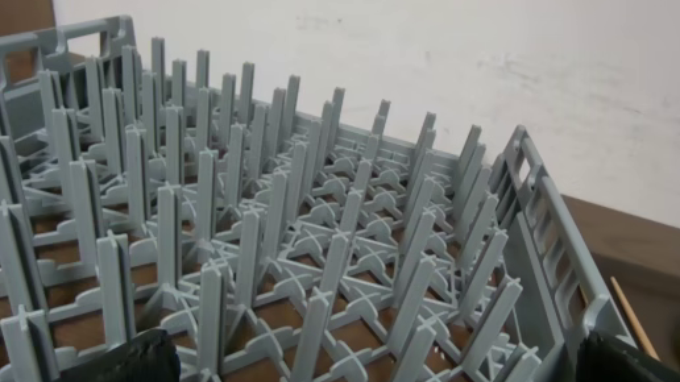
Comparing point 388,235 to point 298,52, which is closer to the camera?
point 388,235

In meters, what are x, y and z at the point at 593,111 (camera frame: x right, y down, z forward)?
(0.330, -0.104, 0.534)

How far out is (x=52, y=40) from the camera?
16.84 inches

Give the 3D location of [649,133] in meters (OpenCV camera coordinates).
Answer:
(0.405, -0.075, 0.530)

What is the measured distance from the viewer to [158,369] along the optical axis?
0.10m

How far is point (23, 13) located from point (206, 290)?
0.60m

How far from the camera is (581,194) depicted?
1.914 feet

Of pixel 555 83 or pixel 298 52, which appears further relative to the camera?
pixel 298 52

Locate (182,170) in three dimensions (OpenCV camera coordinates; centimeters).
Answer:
(-14.3, -1.8, 40.4)

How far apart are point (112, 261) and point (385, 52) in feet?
1.45

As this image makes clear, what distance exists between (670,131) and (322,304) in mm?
557

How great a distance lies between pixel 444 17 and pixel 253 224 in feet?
1.32

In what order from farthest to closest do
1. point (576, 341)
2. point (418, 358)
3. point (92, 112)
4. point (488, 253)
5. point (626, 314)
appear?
point (92, 112)
point (626, 314)
point (488, 253)
point (576, 341)
point (418, 358)

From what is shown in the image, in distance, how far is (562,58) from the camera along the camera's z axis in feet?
1.70

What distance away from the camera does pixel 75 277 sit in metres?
0.30

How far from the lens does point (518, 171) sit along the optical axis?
1.482ft

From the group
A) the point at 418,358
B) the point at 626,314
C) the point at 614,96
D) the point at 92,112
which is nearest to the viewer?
the point at 418,358

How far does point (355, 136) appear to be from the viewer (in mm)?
556

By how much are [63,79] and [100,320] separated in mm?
290

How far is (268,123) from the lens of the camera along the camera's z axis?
0.47m

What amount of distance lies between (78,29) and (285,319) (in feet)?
1.21

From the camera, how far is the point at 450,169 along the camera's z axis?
52.9 centimetres

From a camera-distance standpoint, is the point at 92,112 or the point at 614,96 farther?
the point at 614,96
